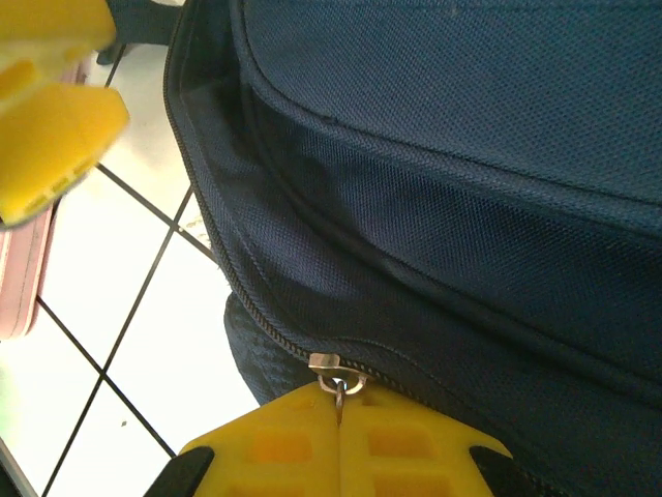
<question>If I'm looking through this camera, how far away is the spot at (398, 413), in millimeters?</question>
<answer>74</answer>
<question>Along the optical axis, what's the offset from the spot at (382, 410) to the spot at (170, 284), in millimeters?</question>
<answer>143</answer>
<question>Assess if the spot at (92, 410) is at a larger distance from the camera than the spot at (208, 325). True or false?</question>
<answer>true</answer>
<question>Please tell me the depth of the spot at (68, 21) as seen from the camera. Report lengths in millimeters.</question>
<answer>97</answer>
<question>Find the distance between the spot at (178, 445) and the camera. Report lengths in millimeters.</question>
<answer>209</answer>
<question>The spot at (178, 445) is how far from the spot at (398, 413), in millimeters?</question>
<answer>177</answer>
